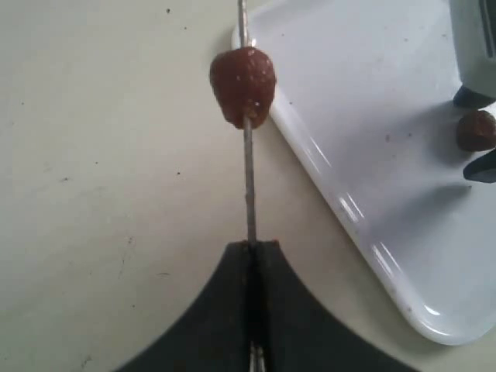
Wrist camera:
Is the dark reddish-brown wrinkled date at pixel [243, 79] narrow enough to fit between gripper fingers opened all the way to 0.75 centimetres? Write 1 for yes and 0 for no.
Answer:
0
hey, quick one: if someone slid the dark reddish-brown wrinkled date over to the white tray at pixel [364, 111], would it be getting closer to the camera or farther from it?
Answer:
Farther
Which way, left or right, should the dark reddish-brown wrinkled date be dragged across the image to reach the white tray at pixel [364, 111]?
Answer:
Right
